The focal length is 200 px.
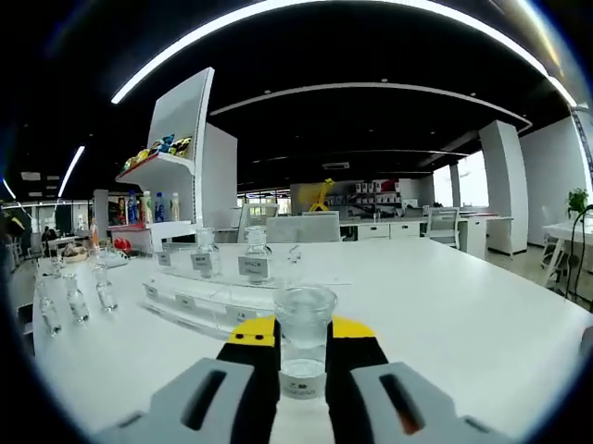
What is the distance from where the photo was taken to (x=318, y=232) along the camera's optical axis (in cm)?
115.7

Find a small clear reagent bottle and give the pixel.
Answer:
(303, 340)

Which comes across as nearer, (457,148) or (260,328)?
(260,328)

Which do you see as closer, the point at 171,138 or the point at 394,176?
the point at 171,138

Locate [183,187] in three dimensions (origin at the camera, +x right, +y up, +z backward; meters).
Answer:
(-0.767, 0.230, -1.061)

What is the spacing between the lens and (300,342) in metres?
0.10

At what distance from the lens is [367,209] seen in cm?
540.9

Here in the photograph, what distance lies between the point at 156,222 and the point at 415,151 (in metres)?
5.77

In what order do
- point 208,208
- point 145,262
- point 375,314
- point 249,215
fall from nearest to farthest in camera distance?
point 375,314 < point 145,262 < point 249,215 < point 208,208

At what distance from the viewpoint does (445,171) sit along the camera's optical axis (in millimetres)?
4650

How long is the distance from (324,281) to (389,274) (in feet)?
0.58

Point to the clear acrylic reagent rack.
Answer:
(218,301)

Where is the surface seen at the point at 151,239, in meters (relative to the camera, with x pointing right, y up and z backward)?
(-0.758, -0.079, -0.749)

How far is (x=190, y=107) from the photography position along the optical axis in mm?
1051

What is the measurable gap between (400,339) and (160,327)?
1.226 feet

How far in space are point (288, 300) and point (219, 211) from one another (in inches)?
132.20

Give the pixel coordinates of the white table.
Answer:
[482, 324]

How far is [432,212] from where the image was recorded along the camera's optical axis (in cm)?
205.7

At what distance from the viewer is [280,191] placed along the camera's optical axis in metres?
5.34

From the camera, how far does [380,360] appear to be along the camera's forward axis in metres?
0.06
